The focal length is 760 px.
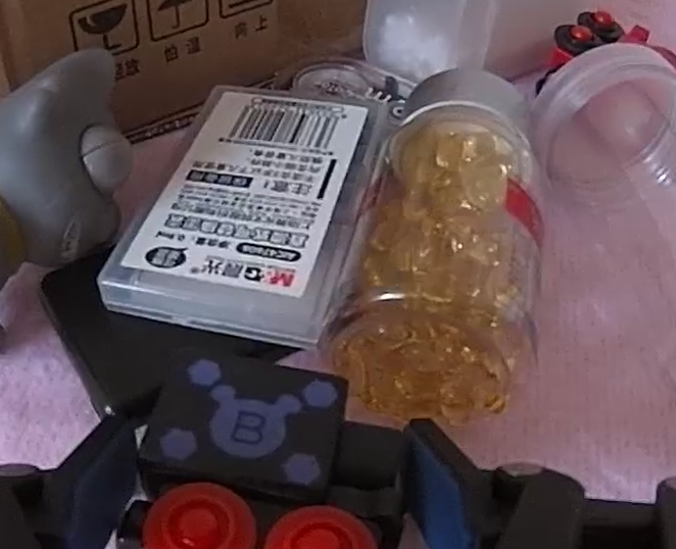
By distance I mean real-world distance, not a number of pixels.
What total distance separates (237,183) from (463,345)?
75 mm

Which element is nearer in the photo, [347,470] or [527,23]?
[347,470]

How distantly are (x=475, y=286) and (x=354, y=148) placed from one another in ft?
0.209

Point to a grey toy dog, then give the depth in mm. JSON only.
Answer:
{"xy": [14, 222], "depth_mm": 171}

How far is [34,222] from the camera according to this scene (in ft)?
0.565

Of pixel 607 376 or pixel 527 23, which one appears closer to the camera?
pixel 607 376

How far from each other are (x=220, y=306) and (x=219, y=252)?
0.050 ft

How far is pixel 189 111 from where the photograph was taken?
0.806ft

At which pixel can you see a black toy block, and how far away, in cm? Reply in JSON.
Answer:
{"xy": [244, 437], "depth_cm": 12.9}

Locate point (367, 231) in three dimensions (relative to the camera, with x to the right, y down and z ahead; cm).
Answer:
(0.7, -1.1, 18.9)

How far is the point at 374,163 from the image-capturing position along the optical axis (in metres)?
0.207

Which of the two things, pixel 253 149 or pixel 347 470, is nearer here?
pixel 347 470

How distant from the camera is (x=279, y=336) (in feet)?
0.561

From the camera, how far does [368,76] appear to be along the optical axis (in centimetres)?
25.6

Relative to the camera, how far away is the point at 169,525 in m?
0.118

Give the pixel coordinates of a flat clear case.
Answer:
(249, 212)

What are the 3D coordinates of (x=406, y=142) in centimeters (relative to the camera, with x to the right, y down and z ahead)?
(1.8, -3.5, 19.8)

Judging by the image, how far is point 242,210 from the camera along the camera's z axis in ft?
0.620

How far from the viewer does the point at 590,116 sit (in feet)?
0.693

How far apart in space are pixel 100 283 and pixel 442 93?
0.334 ft
